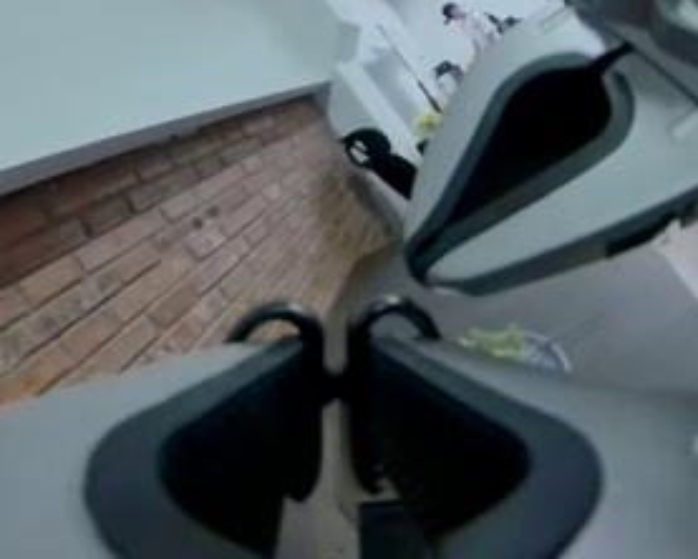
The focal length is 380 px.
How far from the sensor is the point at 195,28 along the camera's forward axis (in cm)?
93.6

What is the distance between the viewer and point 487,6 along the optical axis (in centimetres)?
429.4

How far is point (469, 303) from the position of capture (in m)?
0.782

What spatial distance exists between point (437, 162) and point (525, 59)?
51 millimetres

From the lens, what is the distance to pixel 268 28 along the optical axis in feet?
4.454

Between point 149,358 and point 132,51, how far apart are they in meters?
0.699

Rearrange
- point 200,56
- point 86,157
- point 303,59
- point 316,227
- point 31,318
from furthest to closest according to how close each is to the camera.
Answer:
point 303,59 > point 316,227 > point 200,56 > point 86,157 > point 31,318

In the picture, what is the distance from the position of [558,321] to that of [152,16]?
1.189m

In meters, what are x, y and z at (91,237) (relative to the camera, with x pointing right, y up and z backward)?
(-0.507, 0.055, -0.667)

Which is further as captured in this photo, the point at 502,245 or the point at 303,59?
the point at 303,59

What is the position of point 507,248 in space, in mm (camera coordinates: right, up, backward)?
(48, 8, -114)

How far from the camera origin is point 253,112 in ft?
4.151

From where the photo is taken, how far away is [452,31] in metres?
4.595

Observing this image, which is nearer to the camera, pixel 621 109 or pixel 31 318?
pixel 621 109

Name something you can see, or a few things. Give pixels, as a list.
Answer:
- scissors (280, 318)

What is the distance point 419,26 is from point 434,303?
5.430 meters

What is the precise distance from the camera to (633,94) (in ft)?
0.310

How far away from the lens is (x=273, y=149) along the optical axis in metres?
1.287
